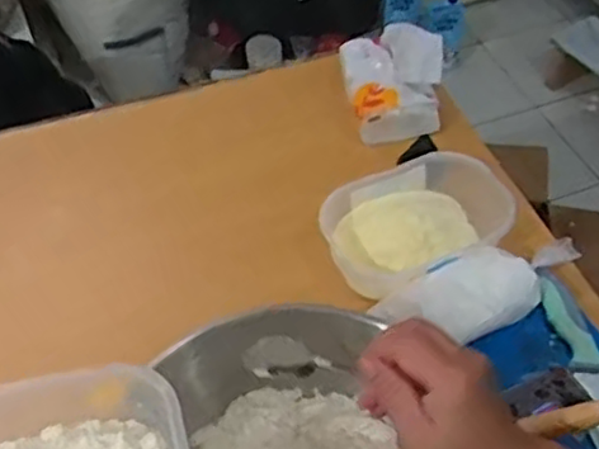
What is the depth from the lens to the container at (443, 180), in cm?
80.2
